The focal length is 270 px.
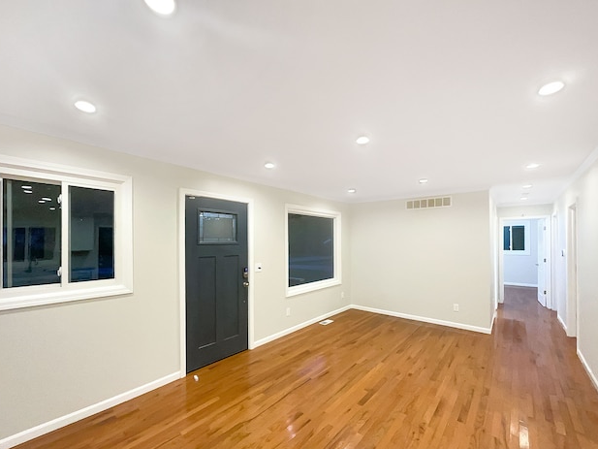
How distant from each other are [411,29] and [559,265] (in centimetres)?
607

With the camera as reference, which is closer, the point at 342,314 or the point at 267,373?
the point at 267,373

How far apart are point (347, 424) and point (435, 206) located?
3998 mm

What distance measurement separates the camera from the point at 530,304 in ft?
21.0

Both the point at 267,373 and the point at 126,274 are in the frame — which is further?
the point at 267,373

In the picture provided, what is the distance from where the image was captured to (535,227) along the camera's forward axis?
28.0 feet

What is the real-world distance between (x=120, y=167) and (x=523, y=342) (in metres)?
5.79

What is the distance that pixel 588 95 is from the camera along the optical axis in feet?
5.49

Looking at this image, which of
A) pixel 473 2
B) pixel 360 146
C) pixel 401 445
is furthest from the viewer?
pixel 360 146

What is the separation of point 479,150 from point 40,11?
326 centimetres

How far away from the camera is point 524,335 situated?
14.4ft

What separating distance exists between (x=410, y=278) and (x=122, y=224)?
4807 mm

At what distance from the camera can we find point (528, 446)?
2.01 meters

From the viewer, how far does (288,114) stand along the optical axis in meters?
1.92

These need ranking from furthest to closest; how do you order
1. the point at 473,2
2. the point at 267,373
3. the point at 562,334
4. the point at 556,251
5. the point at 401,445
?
1. the point at 556,251
2. the point at 562,334
3. the point at 267,373
4. the point at 401,445
5. the point at 473,2

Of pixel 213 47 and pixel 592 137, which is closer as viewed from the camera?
pixel 213 47

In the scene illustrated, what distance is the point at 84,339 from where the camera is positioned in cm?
233

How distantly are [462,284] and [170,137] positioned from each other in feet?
16.2

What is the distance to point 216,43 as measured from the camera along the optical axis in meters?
1.22

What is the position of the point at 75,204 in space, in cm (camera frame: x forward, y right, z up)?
(236, -199, 18)

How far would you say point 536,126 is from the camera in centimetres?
212

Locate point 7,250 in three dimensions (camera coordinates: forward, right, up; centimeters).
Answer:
(202, -223, -20)

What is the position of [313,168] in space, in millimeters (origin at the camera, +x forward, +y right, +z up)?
(3344, 177, 699)
